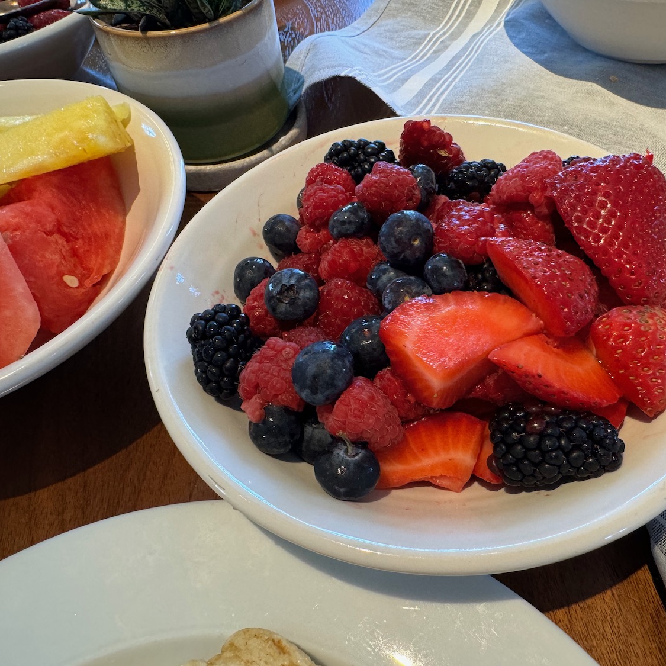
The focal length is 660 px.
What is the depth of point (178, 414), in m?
0.165
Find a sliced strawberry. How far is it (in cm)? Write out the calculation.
Pixel: (451, 341)
Opposite edges: (391, 366), (527, 309)
Apparent size = √((527 − 391)² + (366 − 309)²) = 147 px
True size ≈ 3.8 cm
Distance from the camera = focal length × true size ÷ apparent size = 660 × 3.8 ÷ 147 = 17.1 cm
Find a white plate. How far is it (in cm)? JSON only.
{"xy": [434, 511], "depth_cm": 16.2}
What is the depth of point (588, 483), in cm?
16.0
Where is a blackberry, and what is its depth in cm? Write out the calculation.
Pixel: (550, 445)
Opposite edges: (492, 441), (623, 449)
Apparent size = √((623 − 492)² + (449 − 441)²) = 131 px
True size ≈ 3.2 cm
Distance from the camera = focal length × true size ÷ apparent size = 660 × 3.2 ÷ 131 = 16.1 cm
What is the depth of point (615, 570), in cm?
18.2
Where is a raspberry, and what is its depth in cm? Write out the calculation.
Pixel: (363, 415)
Opposite edges: (319, 406), (404, 431)
Apparent size = √((404 − 319)² + (431 − 406)²) = 89 px
True size ≈ 2.2 cm
Distance from the camera = focal length × true size ÷ apparent size = 660 × 2.2 ÷ 89 = 16.3 cm
